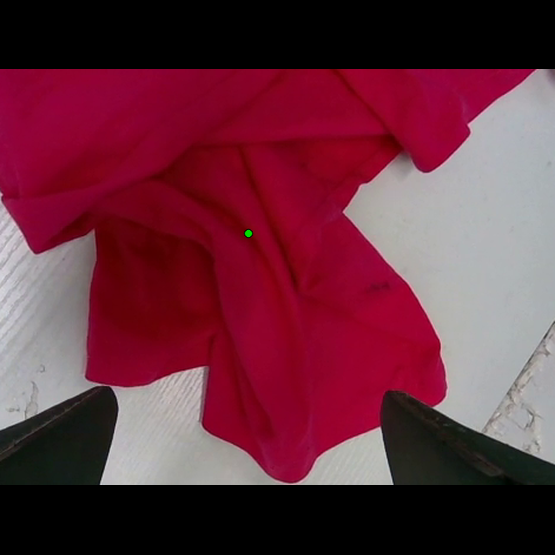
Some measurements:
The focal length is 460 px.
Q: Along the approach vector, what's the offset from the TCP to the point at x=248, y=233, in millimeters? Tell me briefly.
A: About 99 mm along the axis.
